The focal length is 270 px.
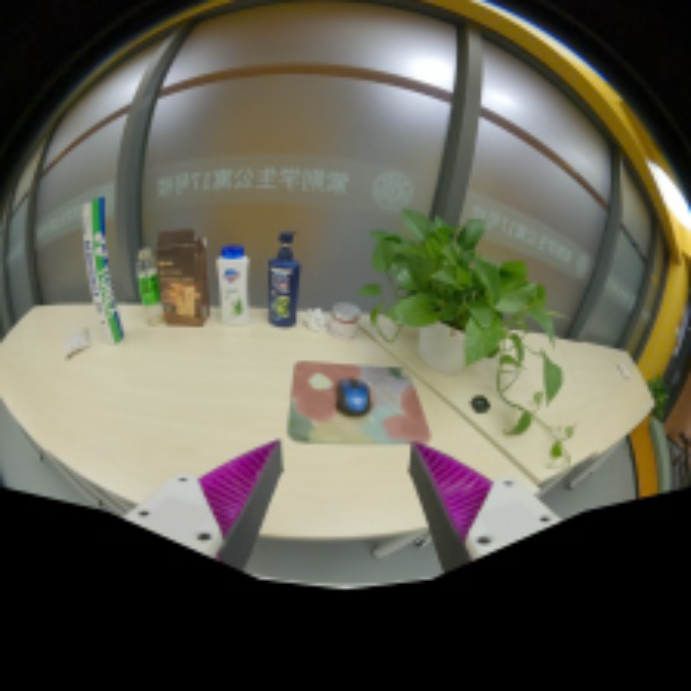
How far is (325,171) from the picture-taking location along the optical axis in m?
0.628

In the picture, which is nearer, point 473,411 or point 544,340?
point 473,411

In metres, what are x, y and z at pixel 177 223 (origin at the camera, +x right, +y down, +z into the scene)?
(-0.519, -0.372, 0.647)

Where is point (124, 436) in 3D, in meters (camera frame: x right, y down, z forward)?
(-0.392, 0.163, 0.330)

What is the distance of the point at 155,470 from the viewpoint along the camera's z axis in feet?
1.006

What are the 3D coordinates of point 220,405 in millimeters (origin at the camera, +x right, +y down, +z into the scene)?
(-228, 111, 447)

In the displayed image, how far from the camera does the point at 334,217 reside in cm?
71.1

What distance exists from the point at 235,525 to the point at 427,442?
0.432 meters

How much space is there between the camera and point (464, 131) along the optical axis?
0.495 m

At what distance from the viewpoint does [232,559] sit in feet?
0.206

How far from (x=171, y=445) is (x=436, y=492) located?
0.427 m

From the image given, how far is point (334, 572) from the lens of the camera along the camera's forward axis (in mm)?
748

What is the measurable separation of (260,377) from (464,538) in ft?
1.650

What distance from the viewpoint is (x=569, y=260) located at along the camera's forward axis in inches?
32.46

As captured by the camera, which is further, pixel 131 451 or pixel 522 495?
pixel 131 451

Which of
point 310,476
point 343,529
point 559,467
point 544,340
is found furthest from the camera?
point 544,340

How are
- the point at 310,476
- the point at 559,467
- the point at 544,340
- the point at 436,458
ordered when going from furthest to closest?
the point at 544,340 > the point at 559,467 > the point at 310,476 > the point at 436,458

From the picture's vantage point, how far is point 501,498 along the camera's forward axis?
8.1cm

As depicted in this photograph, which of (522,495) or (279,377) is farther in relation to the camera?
(279,377)

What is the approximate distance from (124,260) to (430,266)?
34.93 inches

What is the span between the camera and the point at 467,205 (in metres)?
0.700

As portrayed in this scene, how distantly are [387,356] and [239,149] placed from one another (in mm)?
698

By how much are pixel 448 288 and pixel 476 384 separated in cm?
26.5
